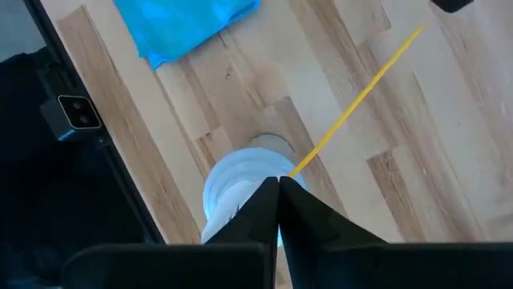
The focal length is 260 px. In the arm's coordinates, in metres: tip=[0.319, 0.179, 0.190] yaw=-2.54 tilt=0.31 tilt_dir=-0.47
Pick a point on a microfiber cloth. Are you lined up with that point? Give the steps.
Microfiber cloth: pixel (170, 24)
Going straight down, the gripper lands at: (288, 147)
Offset right in the image ≈ -0.139 m
Offset up in the image ≈ 0.143 m
Image right, in the arm's axes = (cos(yaw), sin(yaw)) = (cos(-2.54), sin(-2.54)) = (-0.824, -0.566)
Image up, in the arm's axes = (-sin(yaw), cos(yaw)) = (0.566, -0.824)
Move = offset right · image right + offset up · image up = -0.139 · (-0.824, -0.566) + 0.143 · (0.566, -0.824) = (0.195, -0.039) m
Target = tip + move = (0.319, 0.179) + (0.195, -0.039) = (0.514, 0.140) m
Length of the move = √(0.195² + (-0.039)²) = 0.199 m
Lined up (within 0.02 m)? 0.199 ≥ 0.02, so no
